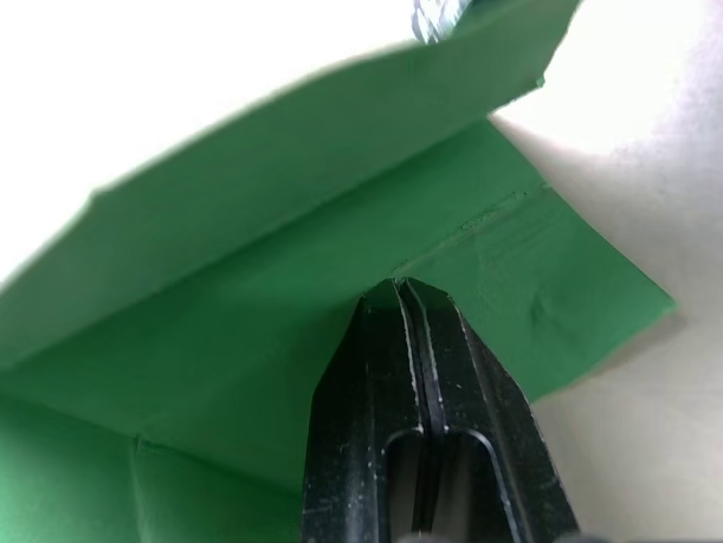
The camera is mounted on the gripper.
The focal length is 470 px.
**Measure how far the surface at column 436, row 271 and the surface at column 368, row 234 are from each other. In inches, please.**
0.7 in

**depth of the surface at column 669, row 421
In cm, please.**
9.4 cm

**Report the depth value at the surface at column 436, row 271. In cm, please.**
10.1 cm

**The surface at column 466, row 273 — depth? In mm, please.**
101 mm

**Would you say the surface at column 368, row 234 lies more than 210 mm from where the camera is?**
No

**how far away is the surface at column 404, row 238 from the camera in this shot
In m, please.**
0.102 m

